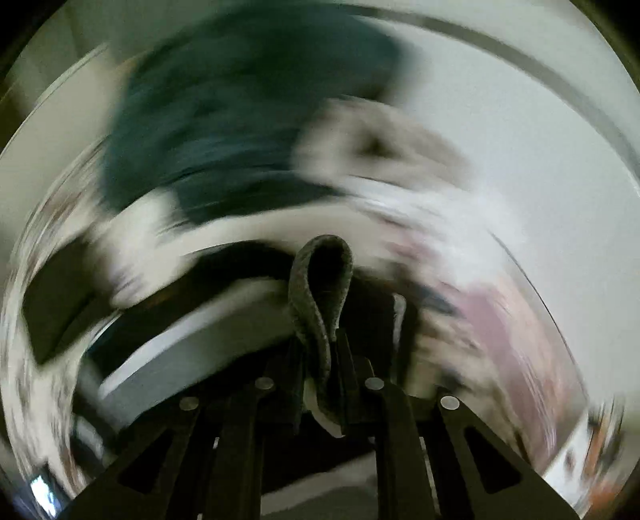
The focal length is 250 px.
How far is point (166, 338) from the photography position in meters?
0.12

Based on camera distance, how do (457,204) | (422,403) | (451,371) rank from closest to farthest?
(422,403)
(451,371)
(457,204)

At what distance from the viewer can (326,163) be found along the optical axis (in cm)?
15.8

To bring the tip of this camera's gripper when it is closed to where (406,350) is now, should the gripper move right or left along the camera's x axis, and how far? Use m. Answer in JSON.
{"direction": "right", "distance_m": 0.042}

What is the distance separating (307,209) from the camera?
142mm

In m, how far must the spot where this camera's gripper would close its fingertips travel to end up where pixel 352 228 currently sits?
0.07

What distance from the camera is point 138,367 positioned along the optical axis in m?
0.11

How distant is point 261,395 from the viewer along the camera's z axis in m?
0.07

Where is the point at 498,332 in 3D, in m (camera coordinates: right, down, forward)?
(0.098, 0.031, 0.104)

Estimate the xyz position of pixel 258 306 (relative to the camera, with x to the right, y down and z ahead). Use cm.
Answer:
(-2.9, 1.6, 12.1)

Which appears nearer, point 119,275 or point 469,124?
point 119,275

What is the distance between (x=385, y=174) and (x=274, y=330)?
0.12m

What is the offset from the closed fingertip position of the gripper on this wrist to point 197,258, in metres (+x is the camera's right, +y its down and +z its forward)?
(-0.071, -0.046, 0.004)

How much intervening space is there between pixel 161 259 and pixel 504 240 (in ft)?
0.73

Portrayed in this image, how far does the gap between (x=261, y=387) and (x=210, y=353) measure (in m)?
0.05

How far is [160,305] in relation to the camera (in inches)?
4.82

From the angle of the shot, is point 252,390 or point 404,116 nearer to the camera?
point 252,390

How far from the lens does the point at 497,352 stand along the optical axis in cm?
10.0

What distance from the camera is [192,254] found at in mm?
134

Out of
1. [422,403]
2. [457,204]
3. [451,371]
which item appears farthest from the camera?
[457,204]

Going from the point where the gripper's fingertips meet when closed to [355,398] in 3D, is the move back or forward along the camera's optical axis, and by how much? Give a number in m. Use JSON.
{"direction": "back", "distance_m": 0.057}

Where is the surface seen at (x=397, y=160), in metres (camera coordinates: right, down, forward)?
(0.058, -0.082, 0.157)

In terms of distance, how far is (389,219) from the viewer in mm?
136

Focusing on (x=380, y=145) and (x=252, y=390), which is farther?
(x=380, y=145)

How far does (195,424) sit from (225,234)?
4.23 inches

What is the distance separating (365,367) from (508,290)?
0.10 meters

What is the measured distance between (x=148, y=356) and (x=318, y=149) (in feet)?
0.58
